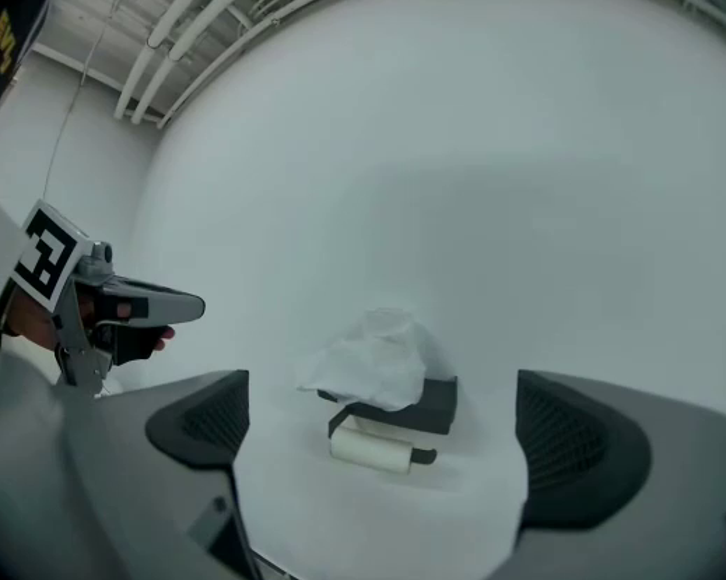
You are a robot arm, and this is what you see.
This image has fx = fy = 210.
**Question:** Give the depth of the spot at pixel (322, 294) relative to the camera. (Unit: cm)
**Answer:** 36.1 cm

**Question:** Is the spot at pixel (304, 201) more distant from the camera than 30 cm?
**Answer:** yes

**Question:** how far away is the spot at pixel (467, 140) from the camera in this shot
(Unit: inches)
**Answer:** 10.4 in

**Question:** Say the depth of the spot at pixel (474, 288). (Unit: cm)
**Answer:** 26.2 cm

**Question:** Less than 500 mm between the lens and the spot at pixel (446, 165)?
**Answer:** yes

